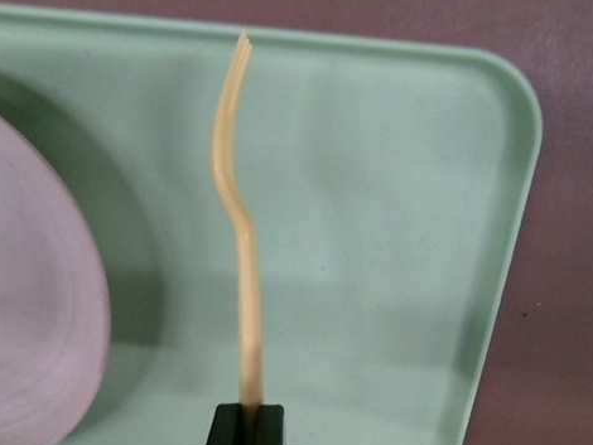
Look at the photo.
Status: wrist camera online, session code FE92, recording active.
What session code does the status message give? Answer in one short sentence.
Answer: The session code is FE92.
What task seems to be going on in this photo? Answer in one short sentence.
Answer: The gripper seems to be picking up or placing a fork.
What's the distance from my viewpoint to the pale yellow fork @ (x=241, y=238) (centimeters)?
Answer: Somewhere near 16.9 centimetres.
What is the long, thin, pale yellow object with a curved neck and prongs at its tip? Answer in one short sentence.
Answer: It is a fork, seen from the side.
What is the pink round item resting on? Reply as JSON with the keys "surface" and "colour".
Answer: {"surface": "tray", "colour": "pale green"}
